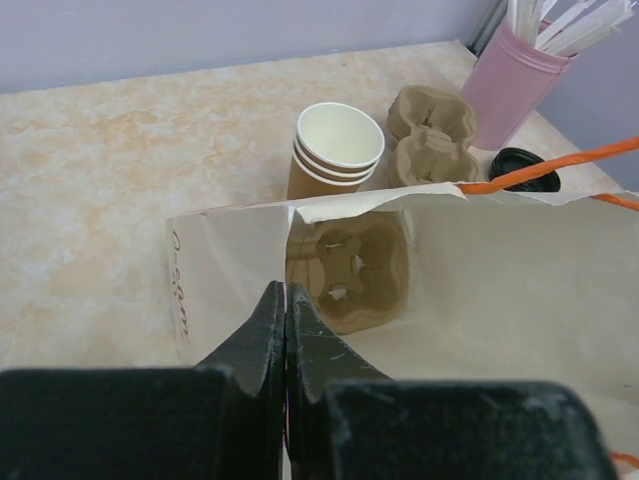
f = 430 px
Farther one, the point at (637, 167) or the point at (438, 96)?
the point at (637, 167)
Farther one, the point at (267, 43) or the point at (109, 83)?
the point at (267, 43)
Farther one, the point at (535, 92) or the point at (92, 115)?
the point at (535, 92)
